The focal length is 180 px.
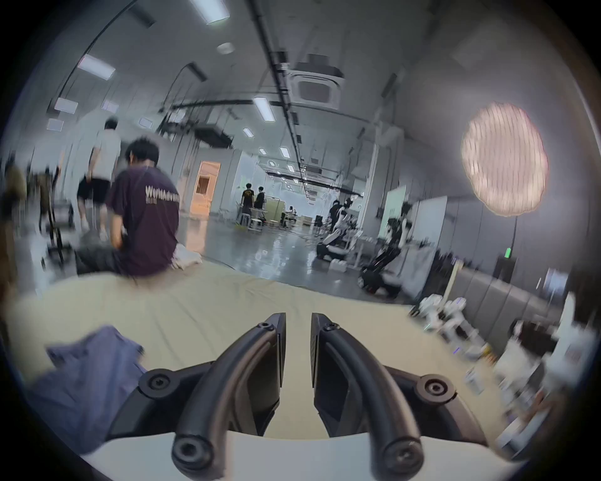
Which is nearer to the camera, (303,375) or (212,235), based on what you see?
(303,375)

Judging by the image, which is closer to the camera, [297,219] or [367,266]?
[367,266]

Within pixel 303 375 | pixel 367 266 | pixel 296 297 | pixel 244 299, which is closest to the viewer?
pixel 303 375

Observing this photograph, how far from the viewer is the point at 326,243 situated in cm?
411.2

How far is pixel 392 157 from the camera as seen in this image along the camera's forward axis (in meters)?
5.267

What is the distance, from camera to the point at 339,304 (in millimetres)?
895

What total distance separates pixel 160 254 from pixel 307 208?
6.505 meters

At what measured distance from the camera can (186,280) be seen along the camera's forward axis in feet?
2.229

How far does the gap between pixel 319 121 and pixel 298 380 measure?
729.7cm

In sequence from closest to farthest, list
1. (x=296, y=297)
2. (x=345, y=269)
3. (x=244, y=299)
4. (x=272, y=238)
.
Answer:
(x=244, y=299), (x=296, y=297), (x=345, y=269), (x=272, y=238)

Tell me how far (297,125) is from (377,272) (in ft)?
21.202

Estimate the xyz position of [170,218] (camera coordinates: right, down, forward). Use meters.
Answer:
(-0.603, -0.104, 0.671)

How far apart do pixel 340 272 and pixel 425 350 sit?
2.831m

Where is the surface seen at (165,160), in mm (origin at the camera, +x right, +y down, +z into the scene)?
(-5236, -3135, 5098)

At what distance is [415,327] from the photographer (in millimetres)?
757

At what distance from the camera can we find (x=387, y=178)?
5.389m

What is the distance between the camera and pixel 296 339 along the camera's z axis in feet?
1.747

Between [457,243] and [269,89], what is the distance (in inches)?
370.84

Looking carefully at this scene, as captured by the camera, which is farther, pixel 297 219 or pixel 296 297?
pixel 297 219

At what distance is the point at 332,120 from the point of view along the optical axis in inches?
213.68

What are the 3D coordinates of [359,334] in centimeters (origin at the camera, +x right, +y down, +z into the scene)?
(24.0, 38.3, 63.5)

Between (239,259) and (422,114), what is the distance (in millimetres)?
6061

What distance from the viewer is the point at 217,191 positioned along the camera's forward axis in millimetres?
6288
